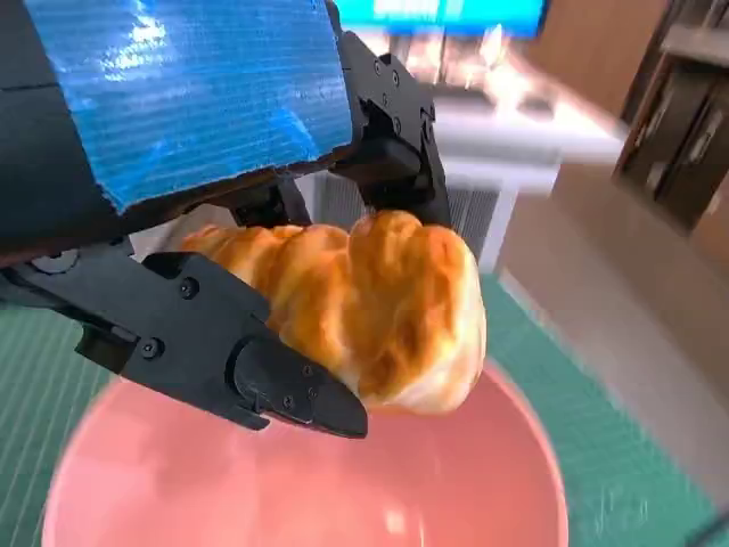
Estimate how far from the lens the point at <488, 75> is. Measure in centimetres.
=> Somewhere near 100.4 cm.
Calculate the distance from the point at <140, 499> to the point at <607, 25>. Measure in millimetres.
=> Around 2898 mm, point to point.
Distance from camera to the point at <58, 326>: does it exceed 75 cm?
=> nope
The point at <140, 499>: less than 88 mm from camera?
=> nope
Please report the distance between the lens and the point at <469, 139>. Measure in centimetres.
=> 84.3 cm, roughly.
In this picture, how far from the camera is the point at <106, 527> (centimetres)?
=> Approximately 15.9 cm.
